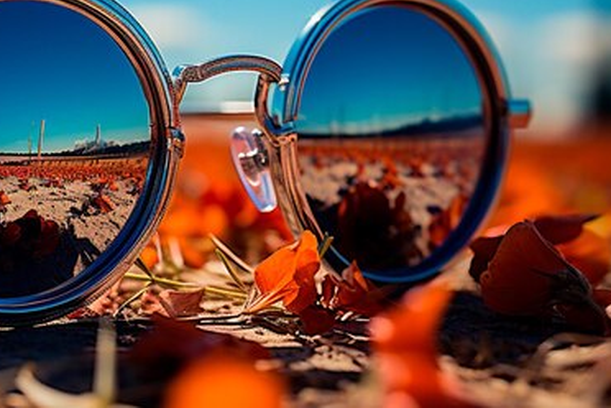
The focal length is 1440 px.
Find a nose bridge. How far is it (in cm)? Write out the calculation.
Pixel: (220, 69)
Edges: (173, 79), (281, 66)
Span in pixels = √((281 − 173)² + (79 − 66)²) = 109 px
Real span ≈ 1.9 cm
Depth = focal length × real span ÷ span in pixels = 1440 × 1.9 ÷ 109 = 25.1 cm
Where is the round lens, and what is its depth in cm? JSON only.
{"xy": [13, 148], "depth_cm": 22.4}
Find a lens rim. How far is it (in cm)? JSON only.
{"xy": [153, 173], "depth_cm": 23.6}
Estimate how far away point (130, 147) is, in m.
0.235
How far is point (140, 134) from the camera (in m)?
0.236
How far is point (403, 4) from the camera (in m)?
0.276
